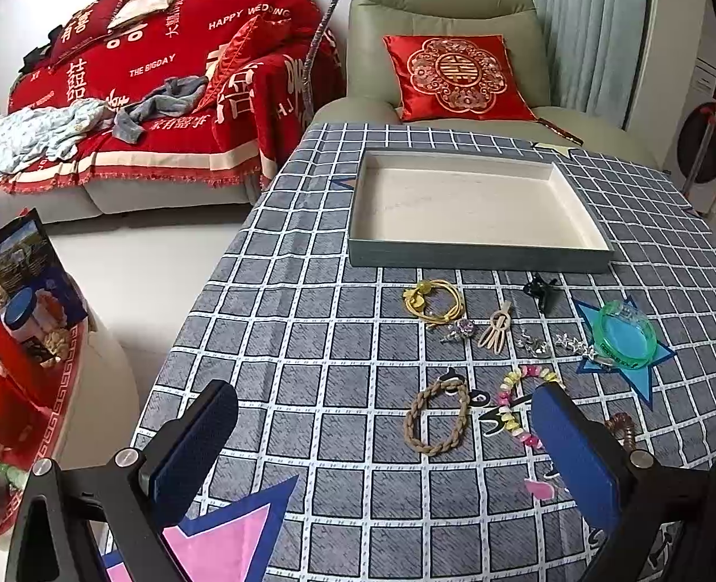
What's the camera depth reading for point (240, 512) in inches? Point (240, 512) sits about 8.0 in away.
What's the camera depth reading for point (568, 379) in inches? Point (568, 379) sits about 10.1 in away.
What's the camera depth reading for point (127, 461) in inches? Point (127, 461) sits about 2.6 in away.
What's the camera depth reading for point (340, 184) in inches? Point (340, 184) sits about 18.7 in away.
